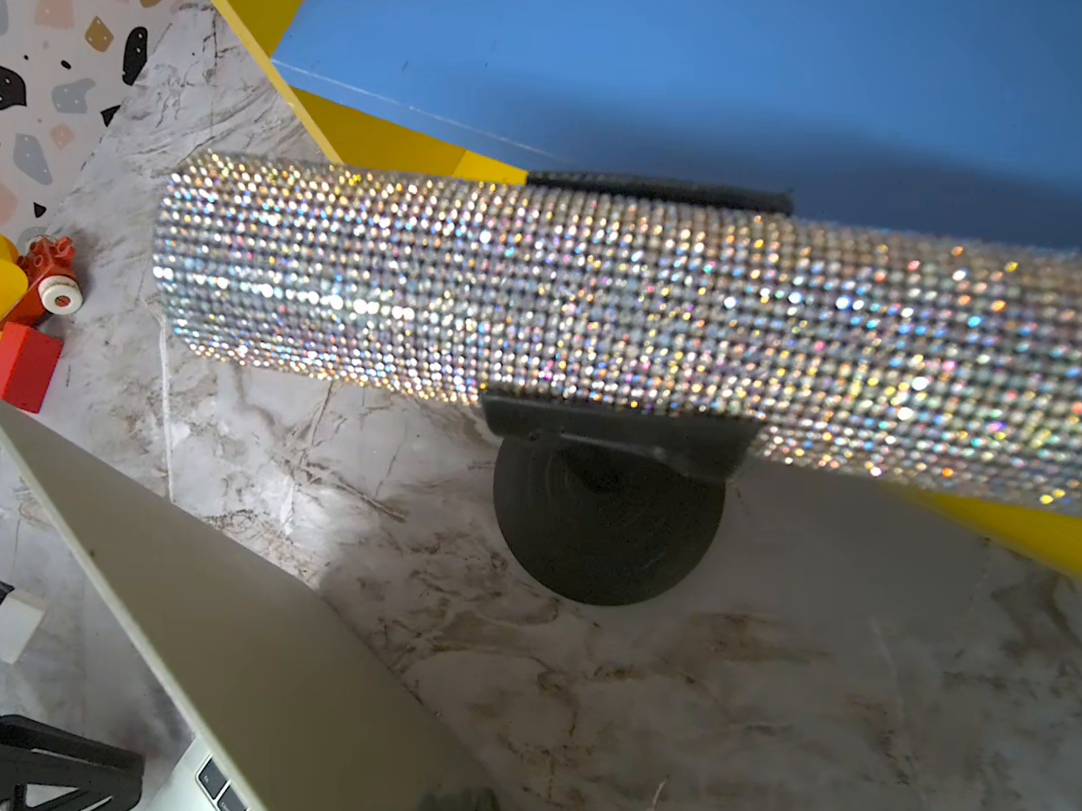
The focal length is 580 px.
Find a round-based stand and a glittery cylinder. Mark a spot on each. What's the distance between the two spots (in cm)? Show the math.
Round-based stand: pixel (606, 524), depth: about 27.7 cm
Glittery cylinder: pixel (1022, 376), depth: about 8.3 cm
Gap in the image plane: about 3.2 cm
Depth gap = 27.7 - 8.3 = 19.4 cm
Distance = sqrt(gap in the image plane^2 + depth gap^2) = sqrt(3.2^2 + 19.4^2) = 19.7 cm
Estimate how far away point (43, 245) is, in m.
0.456
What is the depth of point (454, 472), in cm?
32.9
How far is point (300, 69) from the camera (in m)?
0.228
